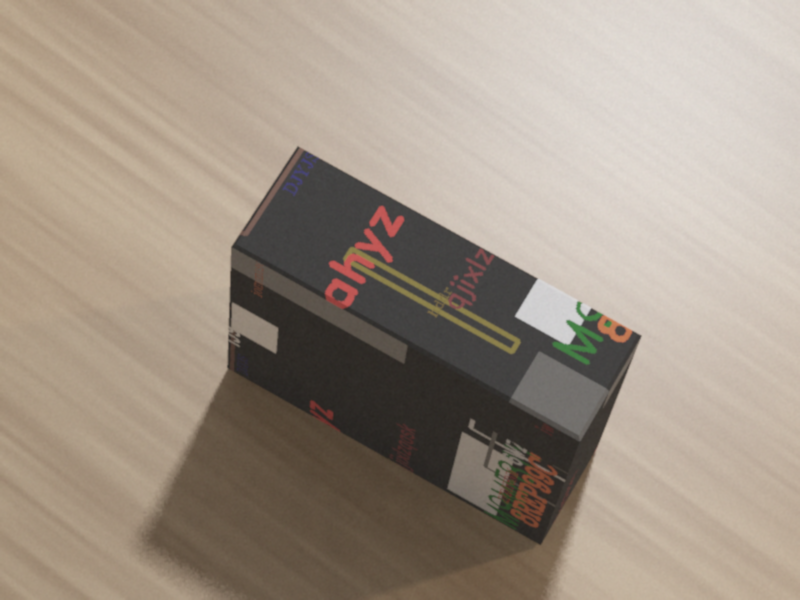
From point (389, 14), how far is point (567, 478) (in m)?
0.143

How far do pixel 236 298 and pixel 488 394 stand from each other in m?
0.064

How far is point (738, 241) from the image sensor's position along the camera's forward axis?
0.672m

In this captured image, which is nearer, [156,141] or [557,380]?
[557,380]

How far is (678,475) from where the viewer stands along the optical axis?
2.129 ft

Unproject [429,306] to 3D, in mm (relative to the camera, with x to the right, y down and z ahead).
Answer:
(6, 1, 583)

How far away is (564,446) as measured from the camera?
1.908 feet

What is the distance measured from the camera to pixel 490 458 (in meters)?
0.610

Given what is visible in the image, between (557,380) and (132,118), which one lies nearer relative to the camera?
(557,380)

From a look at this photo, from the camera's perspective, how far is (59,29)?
26.82 inches

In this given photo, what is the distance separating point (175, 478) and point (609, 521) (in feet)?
0.323

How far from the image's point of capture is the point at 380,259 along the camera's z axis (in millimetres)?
586

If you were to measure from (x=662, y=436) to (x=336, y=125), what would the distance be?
0.352ft

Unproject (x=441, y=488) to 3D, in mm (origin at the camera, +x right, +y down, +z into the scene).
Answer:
(9, 42, 642)

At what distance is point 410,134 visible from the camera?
677mm

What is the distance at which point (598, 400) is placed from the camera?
1.895 feet

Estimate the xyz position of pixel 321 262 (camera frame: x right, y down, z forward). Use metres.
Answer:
(-0.016, -0.008, 0.585)

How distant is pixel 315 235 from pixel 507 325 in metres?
0.044

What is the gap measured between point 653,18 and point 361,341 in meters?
0.145

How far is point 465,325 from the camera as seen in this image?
1.909ft
